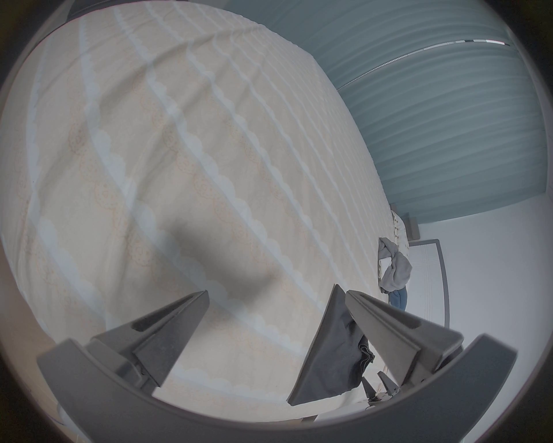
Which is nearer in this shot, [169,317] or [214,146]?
[169,317]

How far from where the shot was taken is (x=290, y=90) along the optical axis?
11.20 inches

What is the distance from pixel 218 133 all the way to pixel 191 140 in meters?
0.034

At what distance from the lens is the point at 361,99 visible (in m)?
0.936

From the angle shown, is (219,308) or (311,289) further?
(311,289)

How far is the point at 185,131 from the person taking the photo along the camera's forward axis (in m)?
0.121

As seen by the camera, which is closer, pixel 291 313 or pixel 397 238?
pixel 291 313

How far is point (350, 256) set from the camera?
32.5 centimetres

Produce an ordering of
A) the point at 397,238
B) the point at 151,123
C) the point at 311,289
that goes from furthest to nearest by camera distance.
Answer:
1. the point at 397,238
2. the point at 311,289
3. the point at 151,123

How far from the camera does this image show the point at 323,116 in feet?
1.274

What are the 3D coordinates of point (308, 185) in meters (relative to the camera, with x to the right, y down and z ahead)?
(0.057, -0.063, 0.248)

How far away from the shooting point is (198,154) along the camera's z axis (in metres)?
0.128

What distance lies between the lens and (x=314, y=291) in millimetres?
213

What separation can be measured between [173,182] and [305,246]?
0.180 metres

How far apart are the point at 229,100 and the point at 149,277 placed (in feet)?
0.721

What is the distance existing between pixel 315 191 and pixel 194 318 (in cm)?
25.0

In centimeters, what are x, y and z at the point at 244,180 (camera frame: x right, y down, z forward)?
(-3.4, -4.7, 16.2)

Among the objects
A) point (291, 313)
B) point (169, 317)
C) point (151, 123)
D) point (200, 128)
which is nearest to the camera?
point (169, 317)

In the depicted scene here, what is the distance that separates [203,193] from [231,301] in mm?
104

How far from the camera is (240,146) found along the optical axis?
0.165m

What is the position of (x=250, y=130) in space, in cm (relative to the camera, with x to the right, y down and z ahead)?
(-3.3, -12.2, 17.9)

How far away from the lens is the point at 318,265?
230mm

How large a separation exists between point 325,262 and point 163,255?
0.763ft
